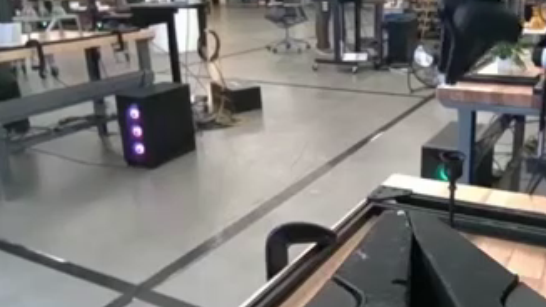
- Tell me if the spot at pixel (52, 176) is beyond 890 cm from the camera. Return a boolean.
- False
